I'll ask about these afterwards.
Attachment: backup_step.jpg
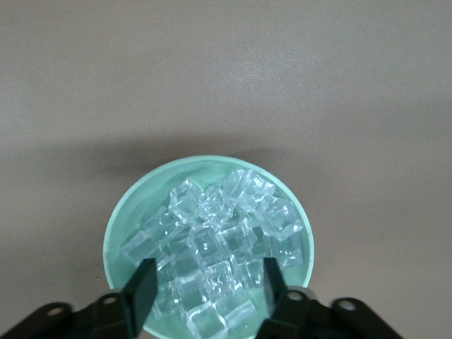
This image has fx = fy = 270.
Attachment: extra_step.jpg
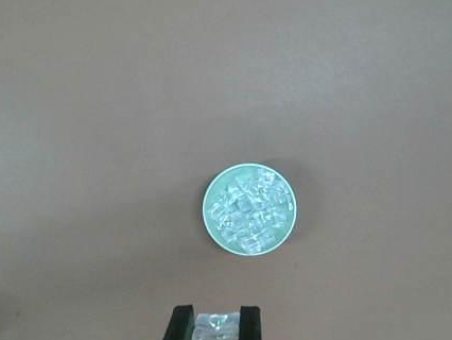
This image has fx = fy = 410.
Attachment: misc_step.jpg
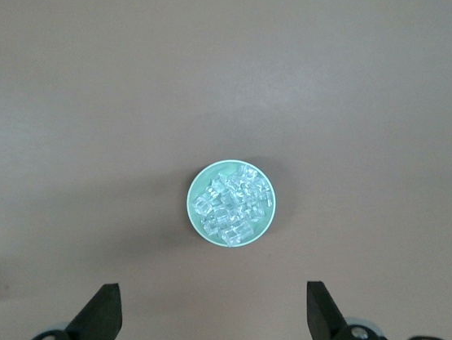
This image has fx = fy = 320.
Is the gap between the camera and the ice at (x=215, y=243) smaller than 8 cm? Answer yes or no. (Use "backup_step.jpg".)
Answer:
No
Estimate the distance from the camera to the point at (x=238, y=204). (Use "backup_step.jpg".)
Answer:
17 cm
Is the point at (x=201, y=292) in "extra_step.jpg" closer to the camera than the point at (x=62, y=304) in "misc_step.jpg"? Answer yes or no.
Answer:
No
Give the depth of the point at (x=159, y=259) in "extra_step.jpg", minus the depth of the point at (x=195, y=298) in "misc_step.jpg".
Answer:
10 cm
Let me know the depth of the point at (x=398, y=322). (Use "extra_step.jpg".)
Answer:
64 cm
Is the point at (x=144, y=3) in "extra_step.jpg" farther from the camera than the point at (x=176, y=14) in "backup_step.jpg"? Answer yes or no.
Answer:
Yes
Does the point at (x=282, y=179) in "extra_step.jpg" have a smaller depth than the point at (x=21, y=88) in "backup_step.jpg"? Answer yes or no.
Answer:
No
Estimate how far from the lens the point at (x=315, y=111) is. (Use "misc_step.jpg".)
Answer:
50 cm
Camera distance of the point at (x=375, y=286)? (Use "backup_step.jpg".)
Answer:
24 cm
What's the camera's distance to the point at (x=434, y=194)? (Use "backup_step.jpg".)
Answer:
22 cm
